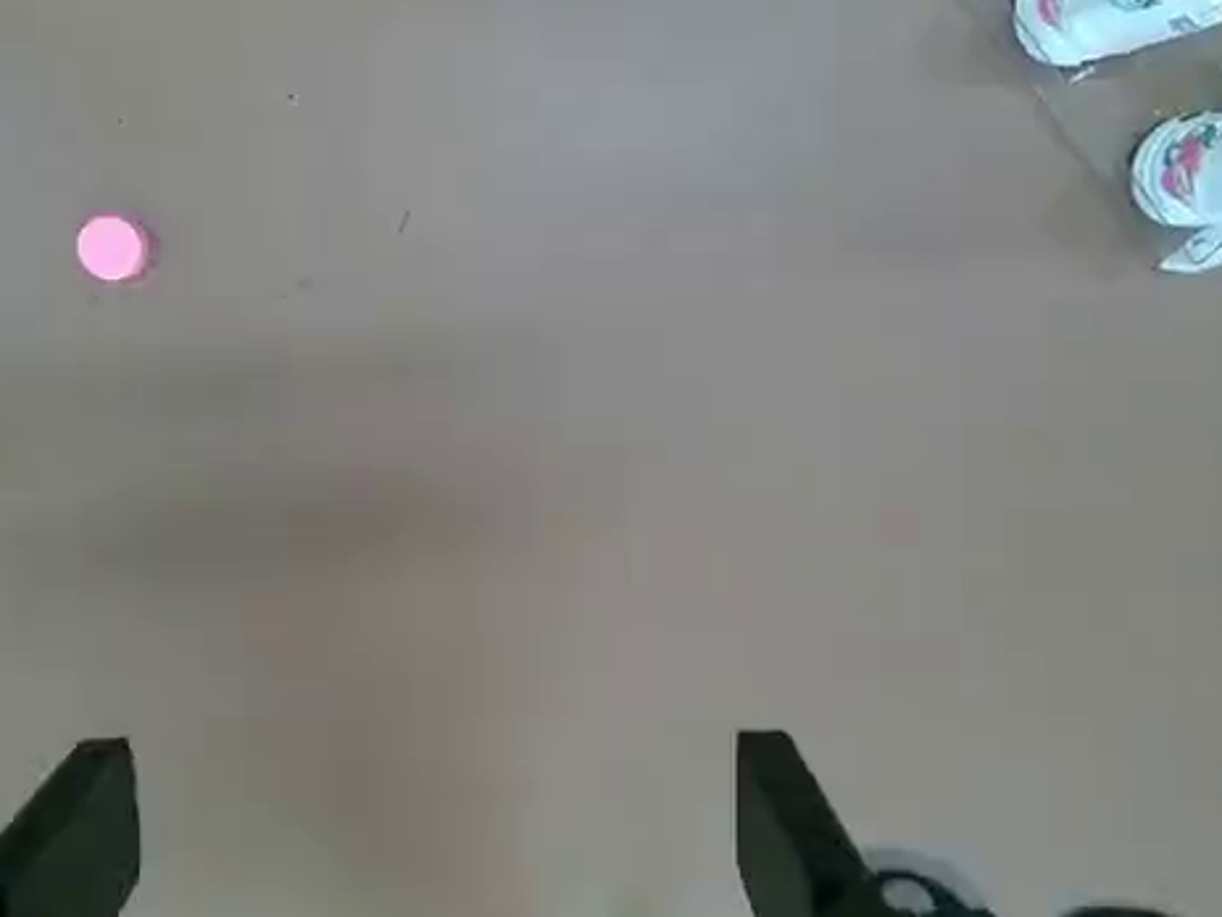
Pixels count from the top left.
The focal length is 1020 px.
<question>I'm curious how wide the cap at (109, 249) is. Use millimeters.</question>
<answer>Roughly 43 millimeters</answer>
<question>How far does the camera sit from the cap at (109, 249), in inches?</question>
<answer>Roughly 24.0 inches</answer>
